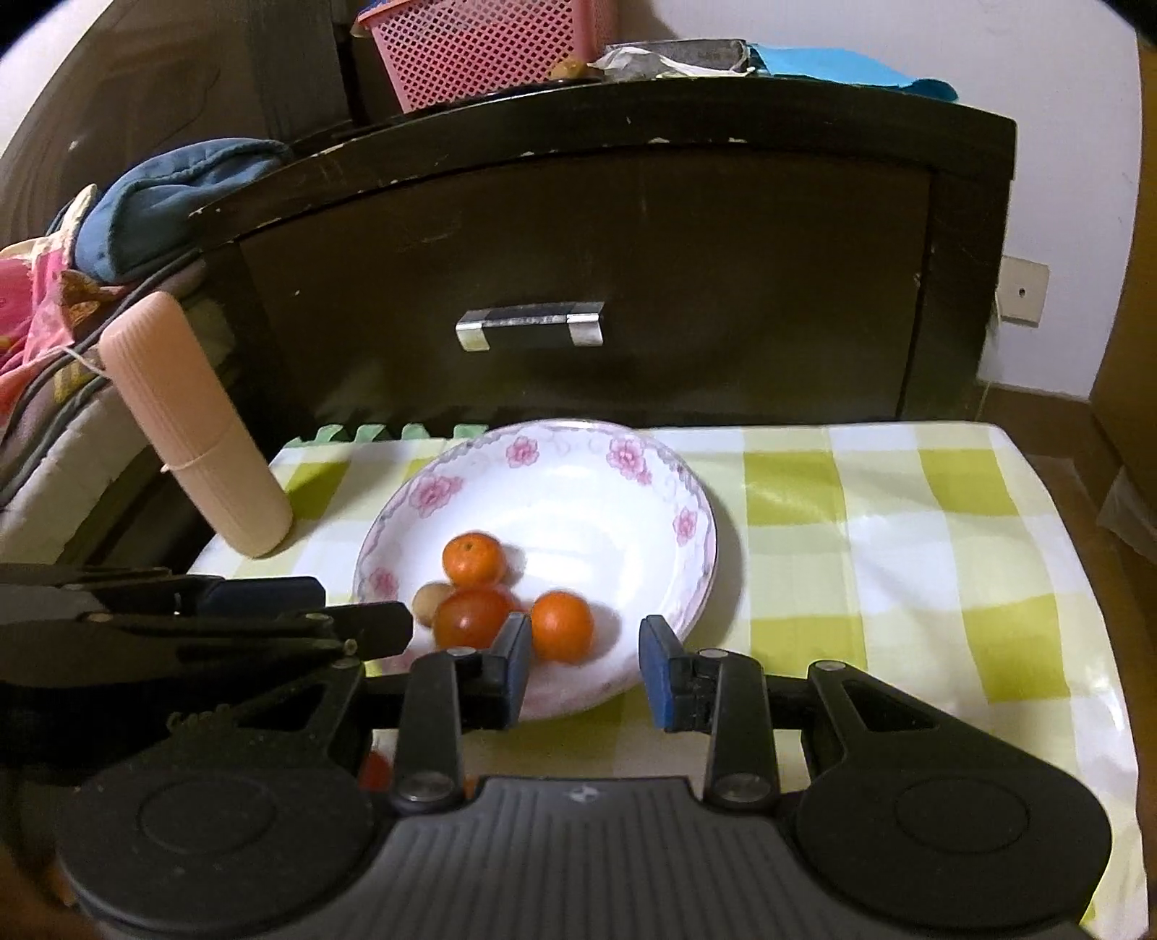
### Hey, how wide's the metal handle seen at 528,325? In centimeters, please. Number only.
2.7

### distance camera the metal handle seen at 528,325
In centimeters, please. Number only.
30.1

